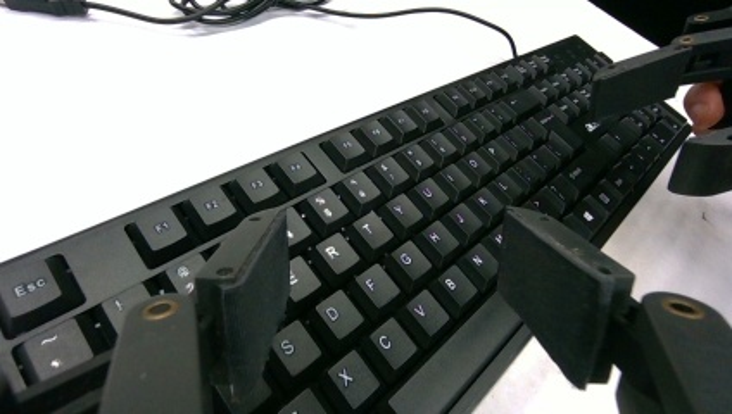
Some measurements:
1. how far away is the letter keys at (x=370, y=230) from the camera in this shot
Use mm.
~153 mm
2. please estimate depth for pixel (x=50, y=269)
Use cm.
~11.3 cm
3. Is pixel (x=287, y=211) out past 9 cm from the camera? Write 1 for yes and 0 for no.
1
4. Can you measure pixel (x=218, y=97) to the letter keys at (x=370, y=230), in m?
~0.117 m
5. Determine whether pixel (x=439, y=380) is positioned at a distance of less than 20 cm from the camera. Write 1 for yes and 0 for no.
1
